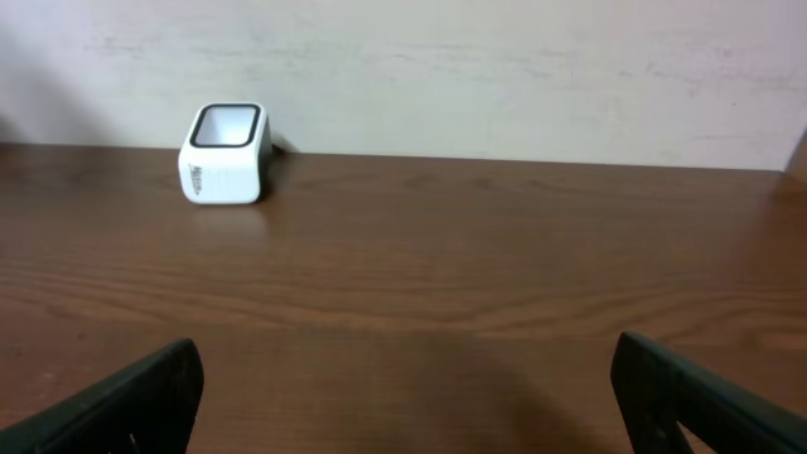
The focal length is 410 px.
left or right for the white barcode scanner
left
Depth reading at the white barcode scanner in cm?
~45.1 cm
